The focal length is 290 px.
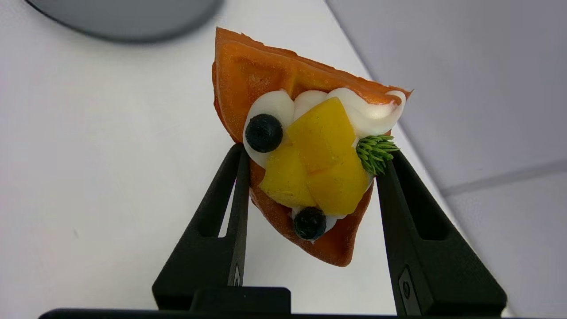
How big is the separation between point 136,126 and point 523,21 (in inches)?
15.84

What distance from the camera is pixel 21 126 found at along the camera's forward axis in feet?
0.881

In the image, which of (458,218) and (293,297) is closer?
(293,297)

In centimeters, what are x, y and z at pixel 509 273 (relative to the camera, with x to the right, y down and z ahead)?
(28.6, 14.2, 36.1)

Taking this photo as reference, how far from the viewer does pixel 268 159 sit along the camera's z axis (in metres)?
0.113

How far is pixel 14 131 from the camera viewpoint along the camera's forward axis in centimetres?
26.6

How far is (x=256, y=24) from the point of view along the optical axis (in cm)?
40.5

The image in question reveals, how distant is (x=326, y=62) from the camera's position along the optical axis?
419 mm

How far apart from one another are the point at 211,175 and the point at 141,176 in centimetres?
6.9

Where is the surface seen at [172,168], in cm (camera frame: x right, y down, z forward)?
(-11.8, 0.8, 30.1)

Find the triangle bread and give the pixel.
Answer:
(305, 145)

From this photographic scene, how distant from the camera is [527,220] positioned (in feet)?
1.075

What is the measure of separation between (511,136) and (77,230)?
0.450 meters

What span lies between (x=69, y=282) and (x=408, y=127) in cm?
42.6

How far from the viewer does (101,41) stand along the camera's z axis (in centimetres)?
32.5

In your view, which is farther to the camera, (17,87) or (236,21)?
(236,21)

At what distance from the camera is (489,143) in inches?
13.18

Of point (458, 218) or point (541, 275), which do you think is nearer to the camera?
point (541, 275)
